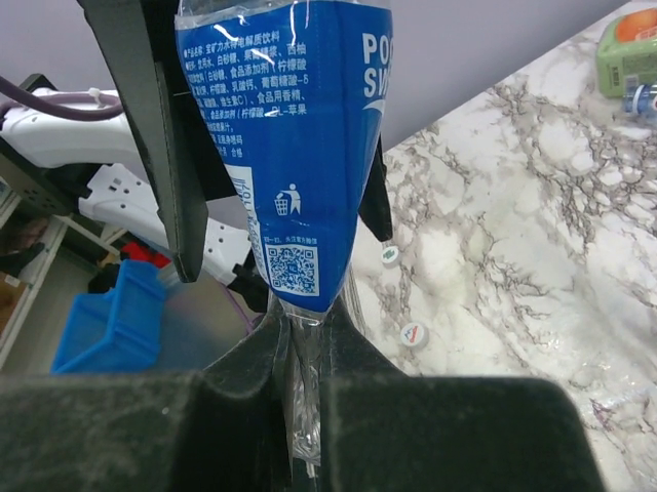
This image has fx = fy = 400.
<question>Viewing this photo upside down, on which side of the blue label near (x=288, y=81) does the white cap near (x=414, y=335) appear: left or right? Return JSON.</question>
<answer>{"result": "left"}</answer>
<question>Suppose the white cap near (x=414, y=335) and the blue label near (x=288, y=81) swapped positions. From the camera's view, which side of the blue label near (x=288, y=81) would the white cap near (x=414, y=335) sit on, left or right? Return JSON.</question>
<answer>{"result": "left"}</answer>
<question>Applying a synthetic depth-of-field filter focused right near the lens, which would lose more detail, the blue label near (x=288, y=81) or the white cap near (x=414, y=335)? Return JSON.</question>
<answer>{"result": "the white cap"}</answer>
